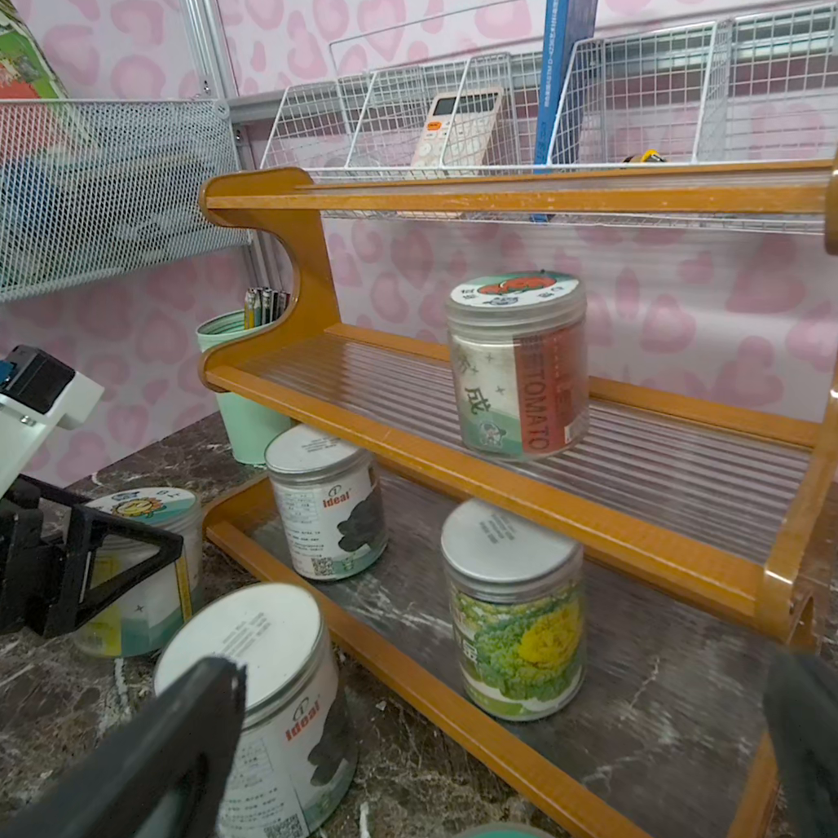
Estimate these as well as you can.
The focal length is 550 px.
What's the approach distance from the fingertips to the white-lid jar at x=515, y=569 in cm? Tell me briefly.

16.0 cm ahead.

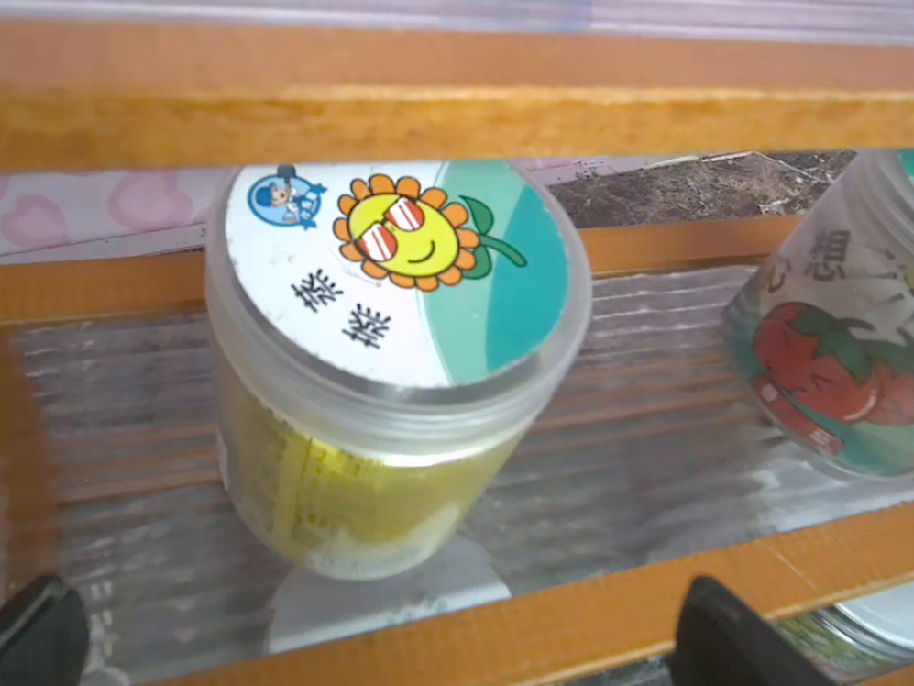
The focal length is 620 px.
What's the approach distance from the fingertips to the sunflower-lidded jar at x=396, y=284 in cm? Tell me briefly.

4.4 cm ahead.

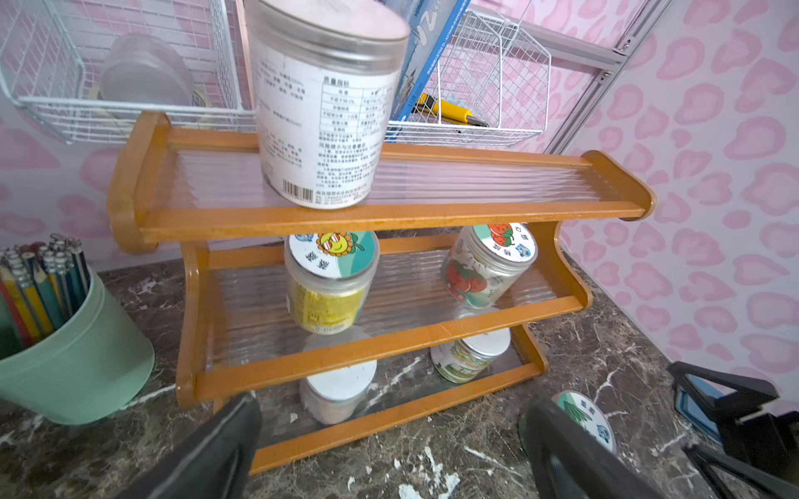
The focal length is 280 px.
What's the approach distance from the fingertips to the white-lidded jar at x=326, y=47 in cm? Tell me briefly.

8.6 cm ahead.

